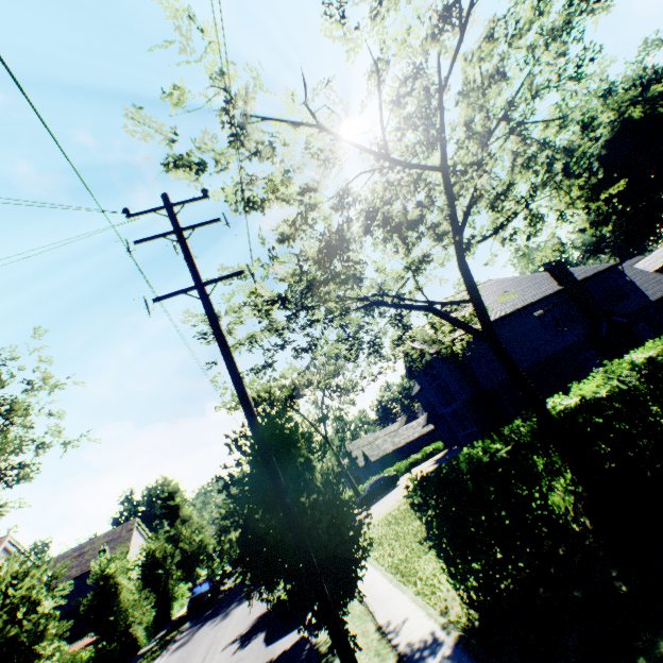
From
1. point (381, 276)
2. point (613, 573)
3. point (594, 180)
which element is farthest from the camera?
point (594, 180)

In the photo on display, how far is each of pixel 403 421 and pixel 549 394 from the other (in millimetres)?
54137

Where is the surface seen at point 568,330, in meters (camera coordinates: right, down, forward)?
(15.54, -0.03, 22.30)

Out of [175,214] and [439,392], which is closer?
[175,214]

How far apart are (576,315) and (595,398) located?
54.0 ft

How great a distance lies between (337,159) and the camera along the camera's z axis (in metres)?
9.92

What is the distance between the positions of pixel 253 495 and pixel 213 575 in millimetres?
2040

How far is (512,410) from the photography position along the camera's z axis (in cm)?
1937

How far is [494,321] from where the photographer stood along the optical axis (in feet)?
70.6

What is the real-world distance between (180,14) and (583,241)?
7891cm

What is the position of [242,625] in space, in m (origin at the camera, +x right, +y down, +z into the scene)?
(-4.54, 14.96, 17.35)

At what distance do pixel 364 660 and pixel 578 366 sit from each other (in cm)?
2023

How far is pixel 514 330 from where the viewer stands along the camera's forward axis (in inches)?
861

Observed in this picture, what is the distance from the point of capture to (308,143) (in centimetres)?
827

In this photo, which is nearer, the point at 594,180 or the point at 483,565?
the point at 483,565

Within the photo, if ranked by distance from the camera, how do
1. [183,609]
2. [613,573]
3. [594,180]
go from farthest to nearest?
[594,180], [183,609], [613,573]

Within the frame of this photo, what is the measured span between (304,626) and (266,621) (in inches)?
522

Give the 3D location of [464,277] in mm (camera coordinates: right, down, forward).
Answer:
(4528, -1825, 11578)

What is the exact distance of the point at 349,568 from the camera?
7528mm

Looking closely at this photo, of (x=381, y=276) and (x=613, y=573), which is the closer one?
(x=613, y=573)

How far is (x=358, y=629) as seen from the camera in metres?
10.3

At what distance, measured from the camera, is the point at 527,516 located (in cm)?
795

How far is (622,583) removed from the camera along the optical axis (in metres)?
6.56
